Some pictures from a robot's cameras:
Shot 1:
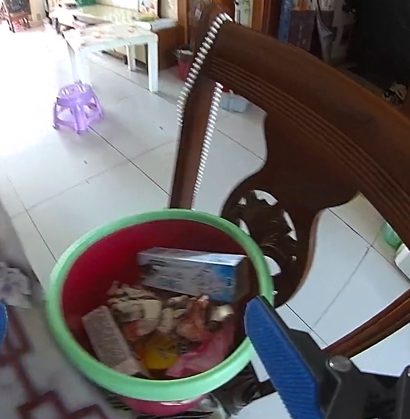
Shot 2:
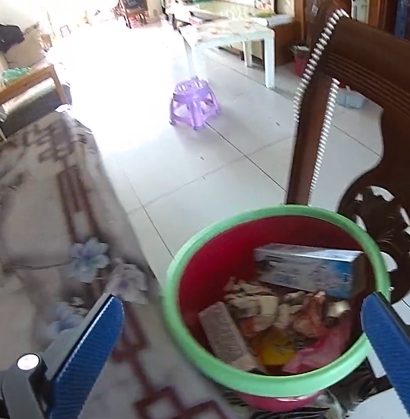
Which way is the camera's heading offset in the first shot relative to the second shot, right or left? right
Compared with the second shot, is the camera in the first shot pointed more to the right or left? right
